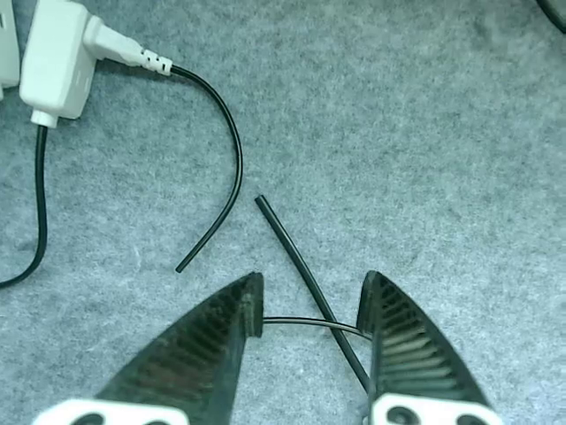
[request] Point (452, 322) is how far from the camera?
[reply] 224 millimetres
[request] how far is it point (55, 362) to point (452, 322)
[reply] 219 millimetres
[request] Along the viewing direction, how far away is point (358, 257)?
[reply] 219 millimetres
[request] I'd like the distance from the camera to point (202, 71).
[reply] 207 millimetres
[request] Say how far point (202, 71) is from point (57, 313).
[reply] 150 millimetres
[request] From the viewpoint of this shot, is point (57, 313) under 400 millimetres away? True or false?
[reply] True
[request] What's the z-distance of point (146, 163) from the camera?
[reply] 211 millimetres
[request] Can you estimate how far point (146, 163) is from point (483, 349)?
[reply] 212 millimetres
